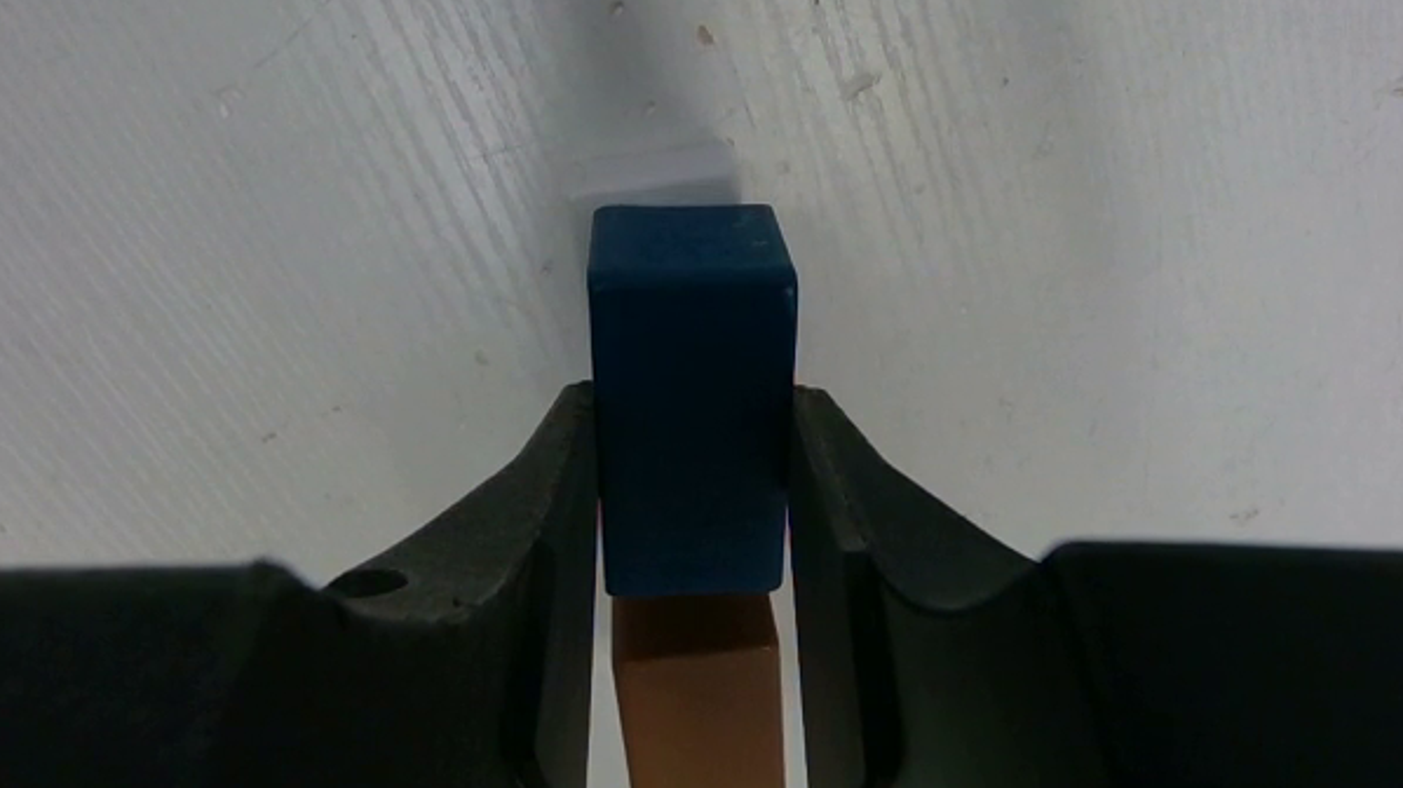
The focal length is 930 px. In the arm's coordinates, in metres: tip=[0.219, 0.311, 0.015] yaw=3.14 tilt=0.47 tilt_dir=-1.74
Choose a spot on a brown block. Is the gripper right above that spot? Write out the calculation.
Brown block: pixel (695, 728)
Spot straight below the gripper: (704, 383)
Offset right in the picture: about -0.003 m
Offset up in the picture: about -0.061 m
Picture right, in the arm's axes = (cos(yaw), sin(yaw)) = (cos(3.14), sin(3.14)) = (-1.000, 0.002)
Picture up, in the arm's axes = (-sin(yaw), cos(yaw)) = (-0.002, -1.000)
Move = offset right * picture right + offset up * picture up = -0.003 * (-1.000, 0.002) + (-0.061) * (-0.002, -1.000) = (0.003, 0.061) m
Goal = tip + move = (0.219, 0.311) + (0.003, 0.061) = (0.222, 0.372) m
Length of the move = sqrt(0.003^2 + 0.061^2) = 0.061 m
Lined up (within 0.02 m)? 0.061 >= 0.02, so no
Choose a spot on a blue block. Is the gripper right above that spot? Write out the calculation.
Blue block: pixel (690, 376)
Spot straight below the gripper: (704, 383)
Offset right in the picture: about -0.003 m
Offset up in the picture: about 0.009 m
Picture right, in the arm's axes = (cos(yaw), sin(yaw)) = (cos(3.14), sin(3.14)) = (-1.000, 0.002)
Picture up, in the arm's axes = (-sin(yaw), cos(yaw)) = (-0.002, -1.000)
Move = offset right * picture right + offset up * picture up = -0.003 * (-1.000, 0.002) + 0.009 * (-0.002, -1.000) = (0.003, -0.009) m
Goal = tip + move = (0.219, 0.311) + (0.003, -0.009) = (0.222, 0.302) m
Length of the move = sqrt(0.003^2 + (-0.009)^2) = 0.009 m
Lined up (within 0.02 m)? 0.009 < 0.02, so yes
